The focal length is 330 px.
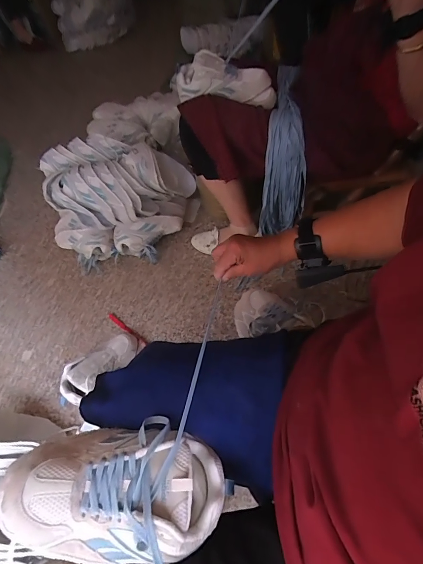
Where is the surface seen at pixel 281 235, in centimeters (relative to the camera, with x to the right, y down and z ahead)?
(10.5, -7.0, 48.4)

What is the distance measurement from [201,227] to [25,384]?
27.84 inches

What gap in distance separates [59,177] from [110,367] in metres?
0.57

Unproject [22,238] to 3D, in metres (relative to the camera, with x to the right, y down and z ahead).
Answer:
(-0.705, -0.166, 1.224)

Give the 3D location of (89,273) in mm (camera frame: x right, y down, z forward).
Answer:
(-407, -30, 1097)

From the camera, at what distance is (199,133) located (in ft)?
2.64

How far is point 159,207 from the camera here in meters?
1.05

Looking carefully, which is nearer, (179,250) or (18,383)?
(18,383)

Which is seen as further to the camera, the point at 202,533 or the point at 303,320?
the point at 303,320

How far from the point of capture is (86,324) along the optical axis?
999 millimetres

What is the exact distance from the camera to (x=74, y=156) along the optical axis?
1.05 metres

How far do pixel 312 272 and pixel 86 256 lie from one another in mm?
807

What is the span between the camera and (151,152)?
101.7 centimetres

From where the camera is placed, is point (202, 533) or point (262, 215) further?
point (262, 215)

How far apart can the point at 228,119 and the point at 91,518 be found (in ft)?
2.60

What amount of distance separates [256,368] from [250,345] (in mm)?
60

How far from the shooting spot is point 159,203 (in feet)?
3.51

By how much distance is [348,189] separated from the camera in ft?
2.78

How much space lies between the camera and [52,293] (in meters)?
1.09

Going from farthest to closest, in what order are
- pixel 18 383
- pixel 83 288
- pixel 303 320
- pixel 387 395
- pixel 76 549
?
pixel 83 288 → pixel 18 383 → pixel 303 320 → pixel 76 549 → pixel 387 395

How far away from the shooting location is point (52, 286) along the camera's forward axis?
1103 mm

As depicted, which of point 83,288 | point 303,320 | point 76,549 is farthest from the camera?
point 83,288

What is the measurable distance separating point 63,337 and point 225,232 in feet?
1.91
